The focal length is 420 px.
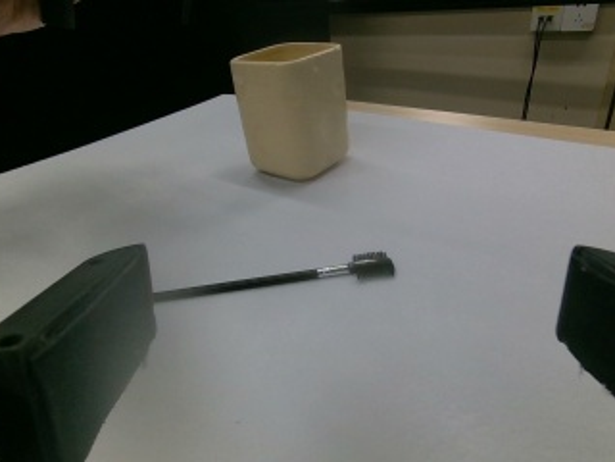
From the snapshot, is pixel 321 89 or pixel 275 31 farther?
pixel 275 31

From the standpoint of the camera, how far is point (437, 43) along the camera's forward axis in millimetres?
1459

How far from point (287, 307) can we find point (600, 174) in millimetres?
285

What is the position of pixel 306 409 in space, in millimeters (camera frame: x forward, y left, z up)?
(195, 0, -83)

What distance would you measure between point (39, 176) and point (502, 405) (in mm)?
544

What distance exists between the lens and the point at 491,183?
349 mm

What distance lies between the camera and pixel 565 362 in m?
0.196

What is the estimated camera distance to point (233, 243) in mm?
323

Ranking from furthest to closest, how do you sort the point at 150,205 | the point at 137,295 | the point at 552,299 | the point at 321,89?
the point at 150,205 > the point at 321,89 > the point at 552,299 > the point at 137,295

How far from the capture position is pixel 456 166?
385mm

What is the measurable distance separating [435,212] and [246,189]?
0.581ft

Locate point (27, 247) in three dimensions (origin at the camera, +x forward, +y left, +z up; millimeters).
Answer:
(359, 238, -14)

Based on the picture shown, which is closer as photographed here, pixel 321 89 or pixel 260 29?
pixel 321 89

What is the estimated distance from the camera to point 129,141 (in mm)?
578

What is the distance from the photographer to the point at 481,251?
0.276 meters

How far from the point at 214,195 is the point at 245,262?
122 millimetres

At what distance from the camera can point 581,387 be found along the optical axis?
0.184 m

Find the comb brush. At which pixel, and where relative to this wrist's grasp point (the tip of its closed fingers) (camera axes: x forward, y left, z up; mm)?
[295, 280], offset (164, 19, -26)

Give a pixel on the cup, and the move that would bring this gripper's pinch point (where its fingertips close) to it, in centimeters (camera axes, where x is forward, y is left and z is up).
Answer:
(293, 108), offset (24.3, 2.3, 11.0)
